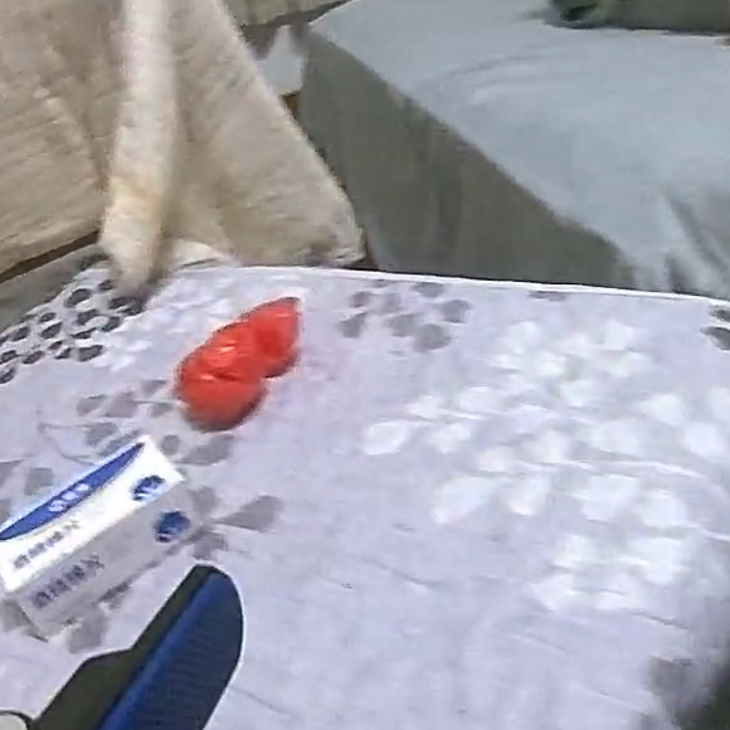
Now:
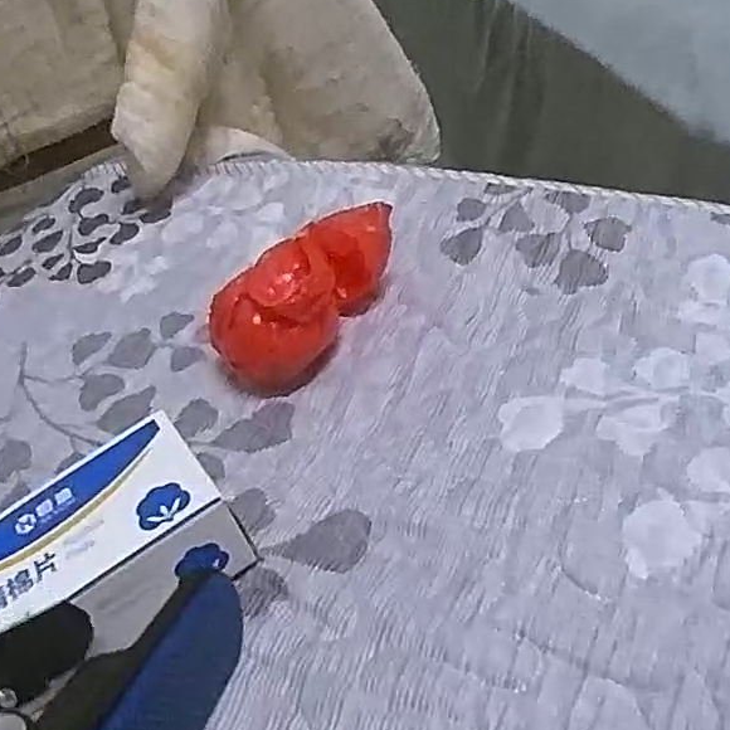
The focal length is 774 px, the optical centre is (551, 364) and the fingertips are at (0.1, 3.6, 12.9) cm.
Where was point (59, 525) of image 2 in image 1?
[80, 504]
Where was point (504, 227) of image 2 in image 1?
[383, 310]
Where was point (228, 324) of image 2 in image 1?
[188, 381]
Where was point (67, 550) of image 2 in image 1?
[85, 517]
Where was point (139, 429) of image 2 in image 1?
[130, 448]
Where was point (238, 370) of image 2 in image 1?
[196, 413]
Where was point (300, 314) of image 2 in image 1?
[236, 372]
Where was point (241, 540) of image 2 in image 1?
[197, 513]
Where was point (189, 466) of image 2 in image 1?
[165, 466]
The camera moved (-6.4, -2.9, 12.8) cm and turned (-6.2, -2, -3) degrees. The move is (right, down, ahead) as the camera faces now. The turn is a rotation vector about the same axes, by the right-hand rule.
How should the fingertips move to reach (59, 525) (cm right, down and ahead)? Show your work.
Match in image 1: (80, 504)
Lens distortion: large, but it has little effect on this depth
Corrected for the turn = (80, 504) rotated by (6.2, 2, 3) degrees = (117, 394)
Parallax in y = 394 - 525 = -131 px
Pixels from centre = 394 - 364 = 30 px
Depth = (focal length * move down - pixels from centre * move ahead) / parallax = (774 * (-2.9) - 30 * 12.8) / (-131) = (-2244.6 - 384) / (-131) = -2628.6 / (-131) = 20.1 cm
Right of the camera ≈ -15.3 cm
Down from the camera ≈ 5.0 cm
Offset = (right, down, depth) - fingertips = (-15.3, 5.0, 20.1) - (0.1, 3.6, 12.9) = (-15.4, 1.4, 7.2) cm
Between the fingers? no
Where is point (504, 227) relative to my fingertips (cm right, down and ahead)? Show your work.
Match in image 1: (383, 310)
Lens distortion: small
Corrected for the turn = (383, 310) rotated by (6.2, 2, 3) degrees = (414, 217)
Parallax in x = 414 - 504 = -90 px
Pixels from centre = 414 - 551 = -137 px
Depth = (focal length * move right - pixels from centre * move ahead) / parallax = (774 * (-6.4) - (-137) * 12.8) / (-90) = (-4953.6 - (-1753.6)) / (-90) = -3200 / (-90) = 35.6 cm
Right of the camera = (x - centre x) * depth / focal length = (504 - 551) * 35.6 / 774 = -2.2 cm
Down from the camera = (y - centre y) * depth / focal length = (227 - 364) * 35.6 / 774 = -6.3 cm
Offset = (right, down, depth) - fingertips = (-2.2, -6.3, 35.6) - (0.1, 3.6, 12.9) = (-2.3, -9.9, 22.7) cm
Between the fingers? no
